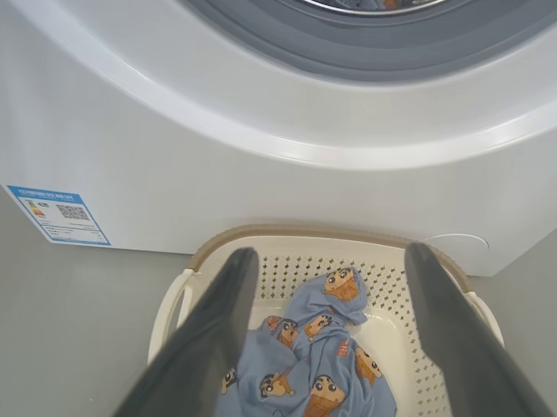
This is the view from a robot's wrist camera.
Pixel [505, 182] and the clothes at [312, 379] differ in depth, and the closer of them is pixel [505, 182].
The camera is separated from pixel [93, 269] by 48 cm.
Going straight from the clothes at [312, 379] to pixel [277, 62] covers 30 cm.
